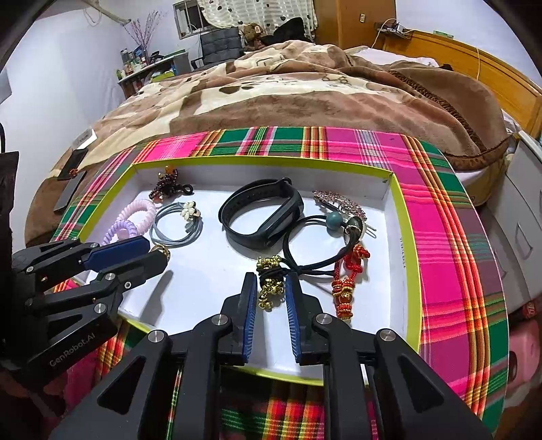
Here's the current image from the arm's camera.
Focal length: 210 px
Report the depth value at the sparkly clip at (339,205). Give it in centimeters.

The sparkly clip at (339,205) sits about 16.4 centimeters away.

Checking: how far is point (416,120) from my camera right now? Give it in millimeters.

Approximately 379 millimeters.

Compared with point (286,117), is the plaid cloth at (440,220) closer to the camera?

yes

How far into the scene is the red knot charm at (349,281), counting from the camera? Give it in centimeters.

I'd estimate 11.9 centimeters.

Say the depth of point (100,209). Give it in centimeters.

The depth is 17.1 centimeters.

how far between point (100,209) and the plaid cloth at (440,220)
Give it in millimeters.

They're about 347 millimeters apart.

